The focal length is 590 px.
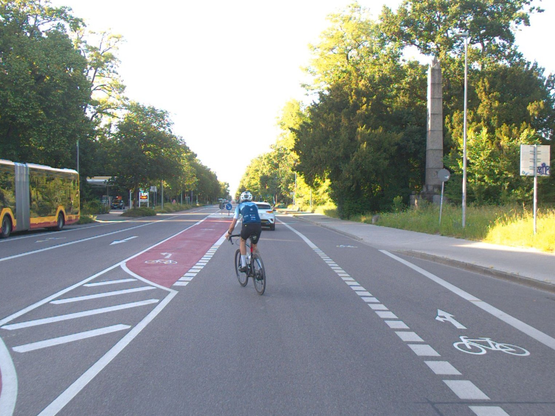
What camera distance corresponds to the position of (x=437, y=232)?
93.1ft

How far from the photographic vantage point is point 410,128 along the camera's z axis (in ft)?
152

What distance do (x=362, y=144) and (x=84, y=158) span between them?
2847cm

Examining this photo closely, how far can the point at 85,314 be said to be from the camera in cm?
799

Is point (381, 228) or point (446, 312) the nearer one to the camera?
point (446, 312)

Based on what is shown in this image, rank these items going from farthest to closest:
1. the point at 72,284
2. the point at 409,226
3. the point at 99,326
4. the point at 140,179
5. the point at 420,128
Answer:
the point at 140,179, the point at 420,128, the point at 409,226, the point at 72,284, the point at 99,326

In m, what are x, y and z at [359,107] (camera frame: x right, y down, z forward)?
(6.66, -7.71, 47.47)

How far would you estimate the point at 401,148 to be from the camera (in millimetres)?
48205

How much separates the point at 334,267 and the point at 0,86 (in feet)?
95.7

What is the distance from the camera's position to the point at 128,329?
704 cm

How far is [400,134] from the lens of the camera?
45374mm

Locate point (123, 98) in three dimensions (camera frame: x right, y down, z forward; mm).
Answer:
(-18097, -12298, 69393)

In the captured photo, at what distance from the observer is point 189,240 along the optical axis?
72.2 ft

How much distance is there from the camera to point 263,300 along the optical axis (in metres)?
9.37

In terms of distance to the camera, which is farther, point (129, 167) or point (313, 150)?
point (129, 167)

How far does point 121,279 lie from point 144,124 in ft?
169

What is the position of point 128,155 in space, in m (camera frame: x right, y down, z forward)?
(-14.79, -4.98, 58.68)

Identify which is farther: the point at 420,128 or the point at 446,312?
the point at 420,128

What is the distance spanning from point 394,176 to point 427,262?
3282 centimetres

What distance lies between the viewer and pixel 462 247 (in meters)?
20.0

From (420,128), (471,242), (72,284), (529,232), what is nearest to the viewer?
(72,284)

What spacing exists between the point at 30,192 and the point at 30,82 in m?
10.9

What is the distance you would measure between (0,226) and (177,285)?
16764 mm
